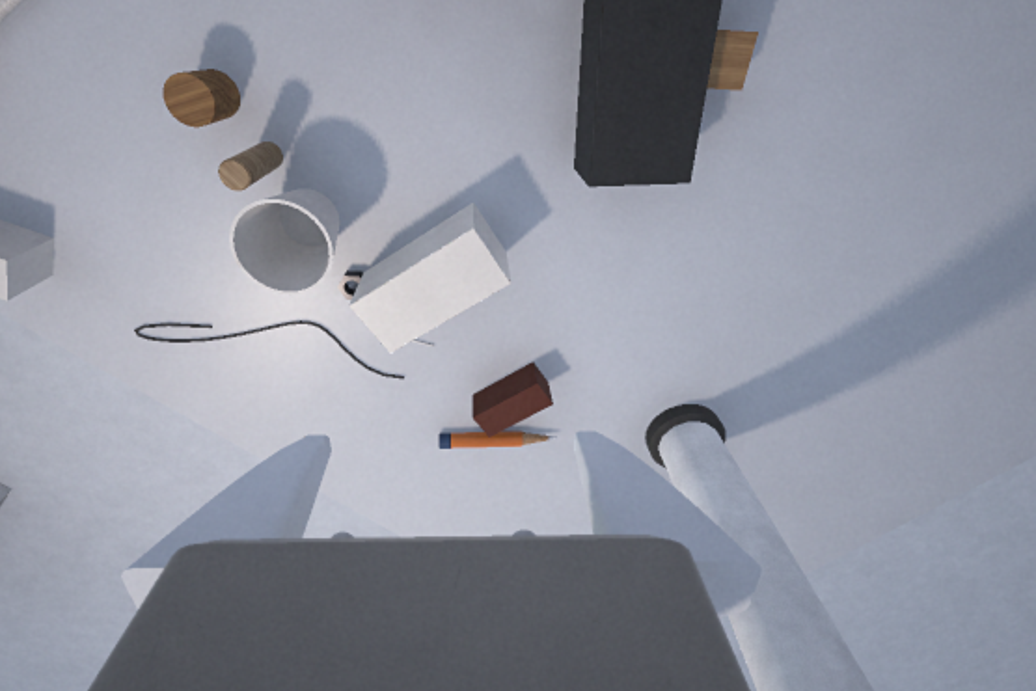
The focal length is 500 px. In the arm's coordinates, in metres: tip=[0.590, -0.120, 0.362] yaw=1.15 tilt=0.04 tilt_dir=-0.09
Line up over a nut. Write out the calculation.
Nut: at (349, 278)
Spot straight below the gripper: (464, 174)
Gap right in the image ~ -0.116 m
Gap up in the image ~ -0.094 m
Image right, in the arm's axes = (cos(yaw), sin(yaw)) = (cos(1.15), sin(1.15)) = (0.408, 0.913)
Image up, in the arm's axes = (-sin(yaw), cos(yaw)) = (-0.913, 0.408)
Move = gap right * image right + gap up * image up = -0.116 * (0.408, 0.913) + (-0.094) * (-0.913, 0.408) = (0.038, -0.144) m
New position = tip + move = (0.590, -0.120) + (0.038, -0.144) = (0.628, -0.264) m
Length of the move = sqrt(0.038**2 + (-0.144)**2) = 0.149 m
Already lined up (within 0.02 m)? 0.149 >= 0.02, so no
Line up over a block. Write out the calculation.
Block: at (431, 280)
Spot straight below the gripper: (464, 174)
Gap right in the image ~ -0.029 m
Gap up in the image ~ -0.071 m
Image right, in the arm's axes = (cos(yaw), sin(yaw)) = (cos(1.15), sin(1.15)) = (0.408, 0.913)
Image up, in the arm's axes = (-sin(yaw), cos(yaw)) = (-0.913, 0.408)
Move = gap right * image right + gap up * image up = -0.029 * (0.408, 0.913) + (-0.071) * (-0.913, 0.408) = (0.053, -0.055) m
New position = tip + move = (0.590, -0.120) + (0.053, -0.055) = (0.643, -0.175) m
Length of the move = sqrt(0.053**2 + (-0.055)**2) = 0.076 m
Already lined up (within 0.02 m)? 0.076 >= 0.02, so no
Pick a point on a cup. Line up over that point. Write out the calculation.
Cup: at (286, 241)
Spot straight below the gripper: (464, 174)
Gap right in the image ~ -0.169 m
Gap up in the image ~ -0.055 m
Image right, in the arm's axes = (cos(yaw), sin(yaw)) = (cos(1.15), sin(1.15)) = (0.408, 0.913)
Image up, in the arm's axes = (-sin(yaw), cos(yaw)) = (-0.913, 0.408)
Move = gap right * image right + gap up * image up = -0.169 * (0.408, 0.913) + (-0.055) * (-0.913, 0.408) = (-0.019, -0.177) m
New position = tip + move = (0.590, -0.120) + (-0.019, -0.177) = (0.571, -0.297) m
Length of the move = sqrt((-0.019)**2 + (-0.177)**2) = 0.178 m
Already lined up (within 0.02 m)? 0.178 >= 0.02, so no
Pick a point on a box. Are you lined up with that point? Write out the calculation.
Box: at (645, 64)
Spot straight below the gripper: (464, 174)
Gap right in the image ~ 0.132 m
Gap up in the image ~ 0.089 m
Image right, in the arm's axes = (cos(yaw), sin(yaw)) = (cos(1.15), sin(1.15)) = (0.408, 0.913)
Image up, in the arm's axes = (-sin(yaw), cos(yaw)) = (-0.913, 0.408)
Move = gap right * image right + gap up * image up = 0.132 * (0.408, 0.913) + 0.089 * (-0.913, 0.408) = (-0.027, 0.157) m
New position = tip + move = (0.590, -0.120) + (-0.027, 0.157) = (0.563, 0.037) m
Length of the move = sqrt((-0.027)**2 + 0.157**2) = 0.159 m
Lined up (within 0.02 m)? 0.159 >= 0.02, so no
